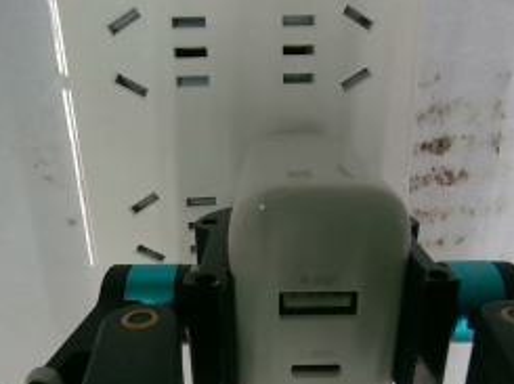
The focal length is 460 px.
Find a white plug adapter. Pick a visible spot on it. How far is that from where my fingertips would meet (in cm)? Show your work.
Where the fingertips would meet: at (293, 282), depth ≈ 11.2 cm
White plug adapter: at (317, 248), depth ≈ 8.1 cm
Forward = object depth − fingertip depth = 8.1 − 11.2 = -3.1 cm
Right of the fingertips ≈ 0.2 cm
Down from the fingertips ≈ -0.8 cm
Total distance = √(forward² + right² + down²) = √((-3.1)² + 0.2² + (-0.8)²) = 3.2 cm
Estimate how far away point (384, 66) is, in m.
0.110
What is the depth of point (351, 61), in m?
0.109
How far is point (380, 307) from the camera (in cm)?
8.6
